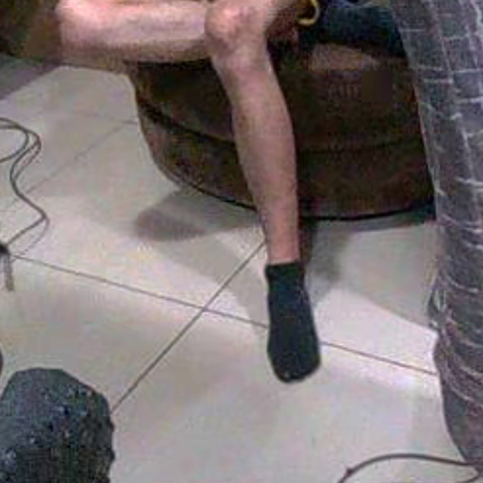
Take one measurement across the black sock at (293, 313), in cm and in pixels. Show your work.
True size ~ 19.9 cm
Endpoints: (292, 262), (295, 381)
Size in the image = sqrt((295 - 292)**2 + (381 - 262)**2) = 119 px
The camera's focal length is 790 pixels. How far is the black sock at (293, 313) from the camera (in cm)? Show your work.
Distance from the camera = focal length * true size / size in the image = 790 * 19.9 / 119 = 132.1 cm
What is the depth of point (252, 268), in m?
1.440
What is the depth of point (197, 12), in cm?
128.6
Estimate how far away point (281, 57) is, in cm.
132.8
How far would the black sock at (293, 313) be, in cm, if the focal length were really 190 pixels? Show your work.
Distance from the camera = focal length * true size / size in the image = 190 * 19.9 / 119 = 31.8 cm
